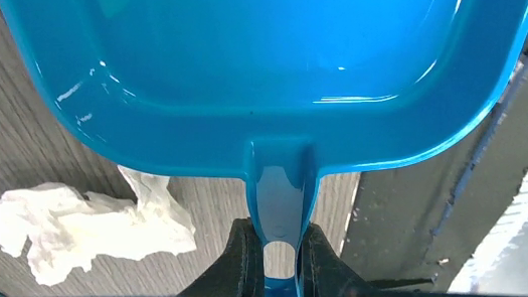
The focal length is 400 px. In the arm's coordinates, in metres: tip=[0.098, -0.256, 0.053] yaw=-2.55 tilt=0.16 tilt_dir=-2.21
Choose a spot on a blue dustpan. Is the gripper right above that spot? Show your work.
Blue dustpan: at (276, 63)
Spot straight below the gripper: (268, 153)
Error right in the picture ≈ 0.001 m
Error up in the picture ≈ 0.059 m
Picture right, in the arm's axes = (cos(yaw), sin(yaw)) = (cos(-2.55), sin(-2.55)) = (-0.830, -0.558)
Picture up, in the arm's axes = (-sin(yaw), cos(yaw)) = (0.558, -0.830)
Move = error right × picture right + error up × picture up = 0.001 × (-0.830, -0.558) + 0.059 × (0.558, -0.830) = (0.032, -0.050) m
New position = tip + move = (0.098, -0.256) + (0.032, -0.050) = (0.130, -0.306) m
Length of the move = √(0.032² + (-0.050)²) = 0.059 m
Lined up (within 0.02 m)? 0.059 ≥ 0.02, so no
